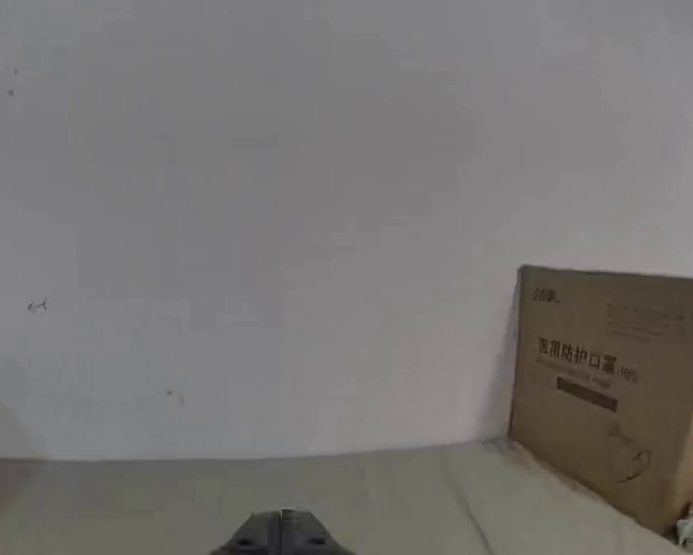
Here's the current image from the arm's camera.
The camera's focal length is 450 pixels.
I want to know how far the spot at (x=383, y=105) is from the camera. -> It's roughly 109.9 centimetres from the lens.
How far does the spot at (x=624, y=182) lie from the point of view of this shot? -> I'd estimate 132.8 centimetres.
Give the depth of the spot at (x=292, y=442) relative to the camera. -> I'd estimate 106.3 centimetres.
